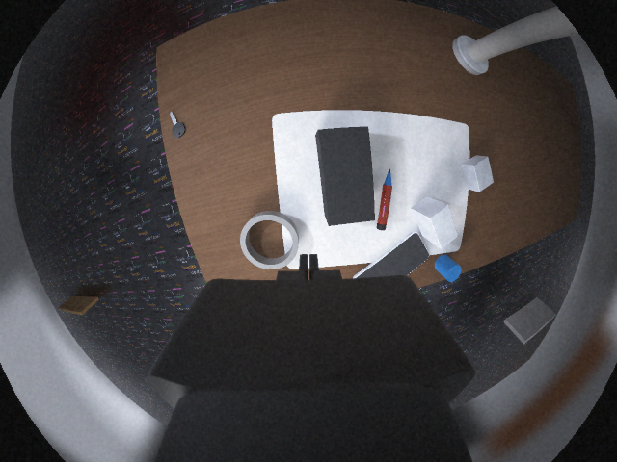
<question>I'm trying to aim at the block at pixel x=477, y=173 — tell me the sideways and up/down shift.</question>
<answer>Right by 30.1 centimetres, up by 6.7 centimetres</answer>
<question>Tell me the gap between the fingertips and the key at pixel x=177, y=127.</question>
<answer>33.0 centimetres</answer>
<question>Needed: the hand-frame displacement taking the fingertips to the box at pixel x=346, y=174.</question>
<answer>Right by 4.9 centimetres, up by 4.6 centimetres, forward by 15.2 centimetres</answer>
<question>how much to nudge the hand left or right for the box at pixel x=435, y=221</question>
<answer>Right by 19.1 centimetres</answer>
<question>What is the separation between the fingertips and the marker at pixel x=385, y=202?</question>
<answer>23.2 centimetres</answer>
<question>how much further forward from the fingertips to the phone at pixel x=398, y=258</question>
<answer>20.3 centimetres</answer>
